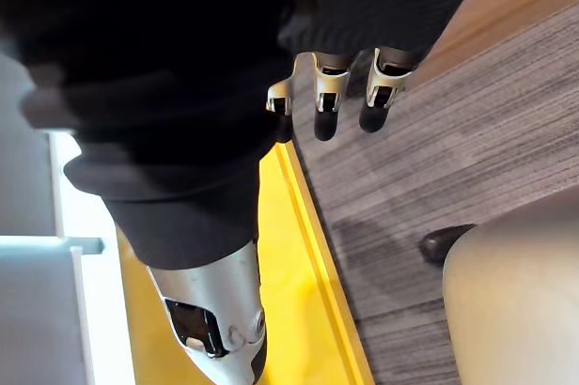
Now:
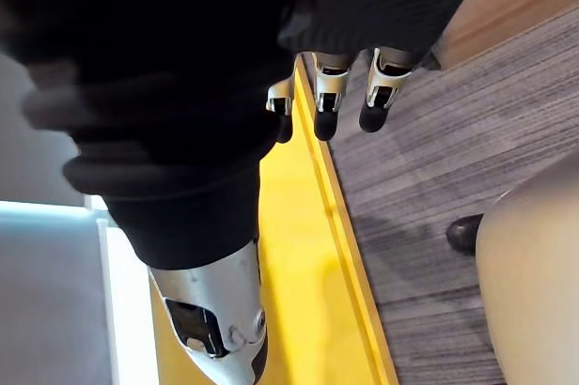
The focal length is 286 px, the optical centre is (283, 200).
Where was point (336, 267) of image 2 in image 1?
[313, 288]
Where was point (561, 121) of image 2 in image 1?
[517, 137]
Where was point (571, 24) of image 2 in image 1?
[521, 46]
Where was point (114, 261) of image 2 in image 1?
[89, 290]
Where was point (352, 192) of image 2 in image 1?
[328, 209]
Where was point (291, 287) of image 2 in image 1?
[271, 311]
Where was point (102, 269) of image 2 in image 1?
[77, 300]
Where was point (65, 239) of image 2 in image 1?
[36, 271]
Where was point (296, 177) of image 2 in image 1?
[271, 200]
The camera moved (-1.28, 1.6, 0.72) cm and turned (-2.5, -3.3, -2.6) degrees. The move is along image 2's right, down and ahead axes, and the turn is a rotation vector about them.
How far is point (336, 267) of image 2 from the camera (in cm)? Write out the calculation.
Same point in image 1: (313, 288)
Lens distortion: small
Without the rotation = (313, 288) rotated by (2.5, 3.3, 2.6) degrees = (326, 277)
Disparity in x = 326 - 336 = -10 px
Pixels from centre = 326 - 283 = 43 px
Depth = (focal length * move right - pixels from centre * move ahead) / disparity = (286 * (-1.28) - 43 * 0.72) / (-10) = (-366.08 - 30.96) / (-10) = -397.04 / (-10) = 39.7 cm
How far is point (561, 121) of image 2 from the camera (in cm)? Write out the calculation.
Same point in image 1: (517, 137)
Lens distortion: small
Without the rotation = (517, 137) rotated by (2.5, 3.3, 2.6) degrees = (552, 132)
Disparity in y = 132 - 121 = 11 px
Pixels from centre = 132 - 200 = -68 px
Depth = (focal length * move down - pixels from centre * move ahead) / disparity = (286 * 1.6 - (-68) * 0.72) / 11 = (457.6 - (-48.96)) / 11 = 506.56 / 11 = 46.1 cm
